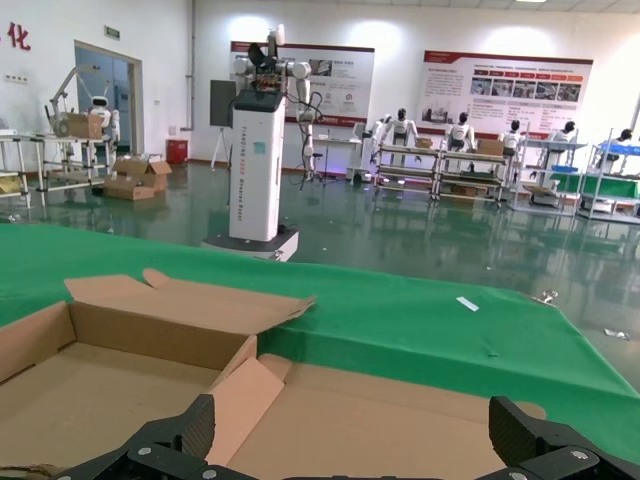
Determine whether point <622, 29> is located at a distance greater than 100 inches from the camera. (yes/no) Yes.
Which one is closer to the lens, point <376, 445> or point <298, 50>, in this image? point <376, 445>
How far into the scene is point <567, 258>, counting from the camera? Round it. Roughly 148 inches.
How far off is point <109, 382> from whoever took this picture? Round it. Looks like 16 inches.
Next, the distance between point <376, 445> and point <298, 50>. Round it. ~271 inches
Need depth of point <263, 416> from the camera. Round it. Approximately 14 inches.
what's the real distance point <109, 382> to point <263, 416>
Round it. About 7 inches.
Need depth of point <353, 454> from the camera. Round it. 13 inches from the camera.
